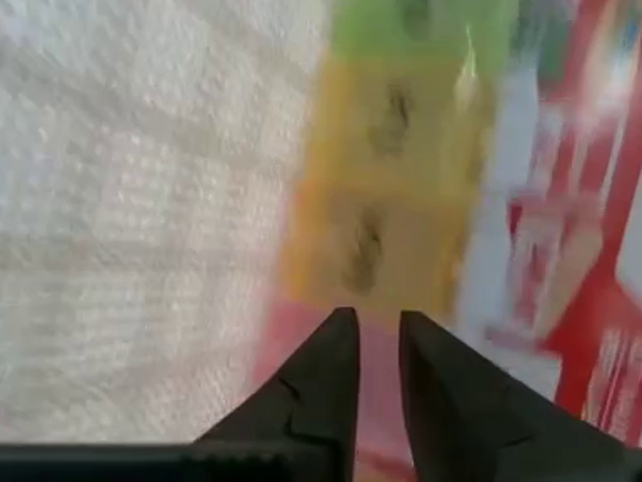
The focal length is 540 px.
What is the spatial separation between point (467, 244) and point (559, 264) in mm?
24

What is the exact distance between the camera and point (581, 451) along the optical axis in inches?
2.10

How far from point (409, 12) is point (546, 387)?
0.347ft

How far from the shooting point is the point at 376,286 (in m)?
0.14

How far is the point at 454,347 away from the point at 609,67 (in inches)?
3.93

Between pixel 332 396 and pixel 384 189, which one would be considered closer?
pixel 332 396

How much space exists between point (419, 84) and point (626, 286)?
0.246ft

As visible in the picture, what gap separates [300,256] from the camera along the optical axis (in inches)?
5.84

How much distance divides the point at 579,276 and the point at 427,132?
55 mm

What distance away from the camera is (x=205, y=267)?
13.4 centimetres

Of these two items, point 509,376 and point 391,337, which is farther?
point 391,337

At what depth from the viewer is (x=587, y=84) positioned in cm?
14.2

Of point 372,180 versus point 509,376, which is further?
point 372,180

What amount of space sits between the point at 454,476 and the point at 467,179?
0.295 feet

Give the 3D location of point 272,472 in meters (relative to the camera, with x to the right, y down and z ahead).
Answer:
(-0.003, 0.015, 0.035)

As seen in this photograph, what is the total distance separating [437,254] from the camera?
14.2cm

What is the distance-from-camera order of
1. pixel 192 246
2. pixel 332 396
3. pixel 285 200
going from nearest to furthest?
pixel 332 396
pixel 192 246
pixel 285 200

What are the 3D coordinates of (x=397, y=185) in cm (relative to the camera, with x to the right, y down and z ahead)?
(2.0, -1.4, 14.2)

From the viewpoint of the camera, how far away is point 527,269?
14.4 centimetres

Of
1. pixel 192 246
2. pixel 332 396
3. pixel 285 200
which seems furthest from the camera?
pixel 285 200

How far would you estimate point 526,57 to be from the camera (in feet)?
0.48

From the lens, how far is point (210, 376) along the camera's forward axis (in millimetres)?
140

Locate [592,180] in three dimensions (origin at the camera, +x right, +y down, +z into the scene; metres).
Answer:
(0.072, -0.016, 0.140)
